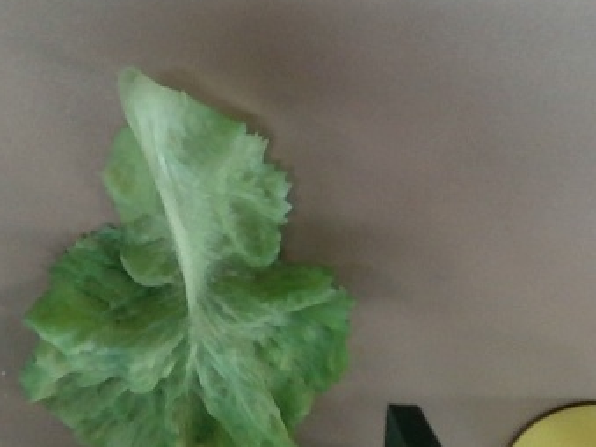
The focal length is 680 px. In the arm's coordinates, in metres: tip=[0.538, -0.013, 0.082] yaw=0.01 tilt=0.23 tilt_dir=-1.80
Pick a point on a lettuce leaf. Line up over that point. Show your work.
Lettuce leaf: at (187, 351)
Where the gripper would land: (213, 280)
Error right in the image ≈ -0.010 m
Error up in the image ≈ -0.030 m
Image right, in the arm's axes = (cos(yaw), sin(yaw)) = (cos(0.01), sin(0.01)) = (1.000, 0.010)
Image up, in the arm's axes = (-sin(yaw), cos(yaw)) = (-0.010, 1.000)
Move = error right × image right + error up × image up = -0.010 × (1.000, 0.010) + (-0.030) × (-0.010, 1.000) = (-0.010, -0.030) m
New position = tip + move = (0.538, -0.013) + (-0.010, -0.030) = (0.528, -0.043) m
Length of the move = √((-0.010)² + (-0.030)²) = 0.032 m
Lined up already (within 0.02 m)? 0.032 ≥ 0.02, so no
